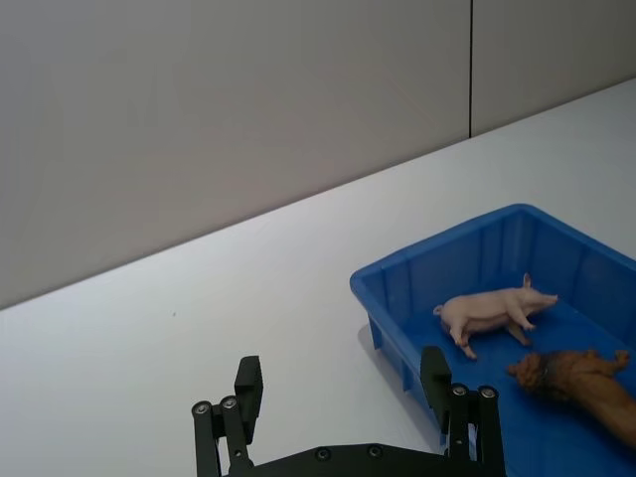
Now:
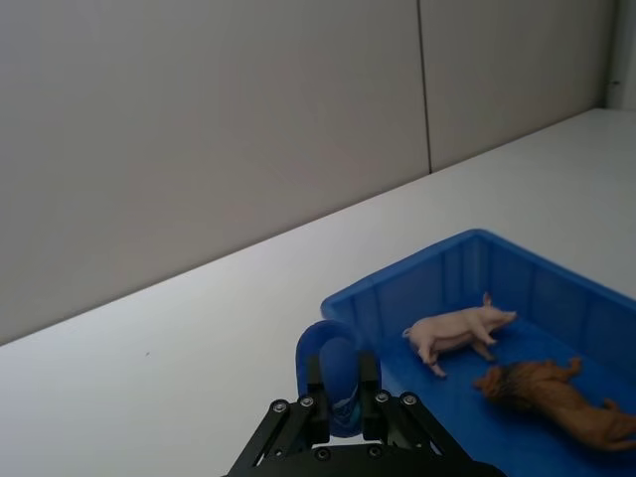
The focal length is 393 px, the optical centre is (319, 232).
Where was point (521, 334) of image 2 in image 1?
[561, 319]
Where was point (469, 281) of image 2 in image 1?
[507, 259]
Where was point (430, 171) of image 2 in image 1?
[470, 135]
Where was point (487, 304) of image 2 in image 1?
[526, 286]
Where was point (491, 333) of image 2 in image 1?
[528, 316]
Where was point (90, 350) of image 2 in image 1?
[120, 308]
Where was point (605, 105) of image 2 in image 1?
out of view
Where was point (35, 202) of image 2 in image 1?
[63, 159]
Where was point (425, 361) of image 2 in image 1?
[457, 342]
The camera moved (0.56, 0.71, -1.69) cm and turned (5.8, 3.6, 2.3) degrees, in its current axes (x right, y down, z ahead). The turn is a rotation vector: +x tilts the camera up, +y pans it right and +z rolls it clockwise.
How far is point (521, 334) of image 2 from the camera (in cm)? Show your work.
In image 1: (561, 319)
Lens distortion: small
Without the rotation = (561, 319) rotated by (-5.8, -3.6, -2.3) degrees = (538, 348)
Disparity in x = 538 − 521 = 17 px
Pixels from centre = 538 − 319 = 219 px
Depth = (focal length × move right − pixels from centre × move ahead) ÷ disparity = (393 × 0.56 − 219 × (-1.69)) ÷ 17 = (220.08 − (-370.11)) ÷ 17 = 590.19 ÷ 17 = 34.7 cm
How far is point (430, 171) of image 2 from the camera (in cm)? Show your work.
In image 1: (470, 135)
Lens distortion: small
Without the rotation = (470, 135) rotated by (-5.8, -3.6, -2.3) degrees = (437, 173)
Disparity in x = 437 − 430 = 7 px, too small to triangulate
Depth by eye ≈ 68.0 cm
